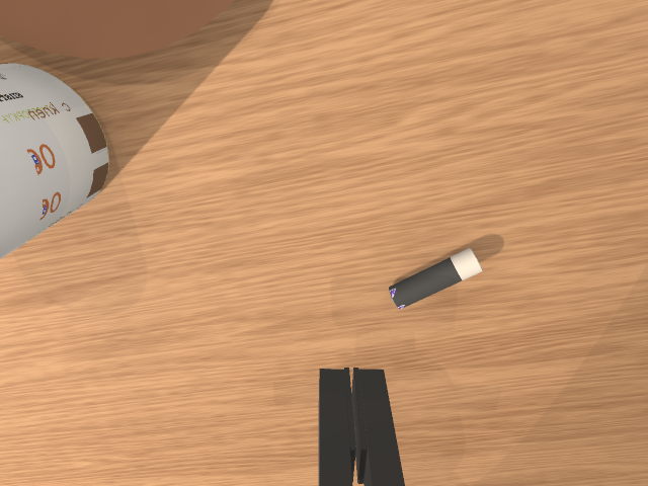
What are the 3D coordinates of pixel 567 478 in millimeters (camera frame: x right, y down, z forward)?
(183, 177, 309)

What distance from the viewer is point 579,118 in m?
0.19

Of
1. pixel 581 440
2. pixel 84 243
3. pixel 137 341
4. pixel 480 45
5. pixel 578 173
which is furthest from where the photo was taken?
pixel 581 440

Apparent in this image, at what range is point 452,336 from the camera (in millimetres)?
254

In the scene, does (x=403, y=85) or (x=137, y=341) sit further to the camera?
(x=137, y=341)

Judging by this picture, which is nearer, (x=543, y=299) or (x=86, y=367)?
(x=543, y=299)

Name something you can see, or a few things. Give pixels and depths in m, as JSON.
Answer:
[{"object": "battery", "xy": [434, 278], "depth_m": 0.221}]

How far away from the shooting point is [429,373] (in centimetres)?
26.9

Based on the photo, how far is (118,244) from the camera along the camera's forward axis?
0.777 feet

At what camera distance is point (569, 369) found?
0.857 ft

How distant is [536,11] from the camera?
0.17 meters

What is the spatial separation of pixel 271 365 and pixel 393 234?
0.12 metres

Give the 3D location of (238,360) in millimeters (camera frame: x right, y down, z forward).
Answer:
(-57, 78, 273)

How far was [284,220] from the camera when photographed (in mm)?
225

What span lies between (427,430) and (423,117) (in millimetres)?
219

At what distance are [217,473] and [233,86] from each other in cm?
29.3

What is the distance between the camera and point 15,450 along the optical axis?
327 mm

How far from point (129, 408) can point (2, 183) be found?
21.2 centimetres
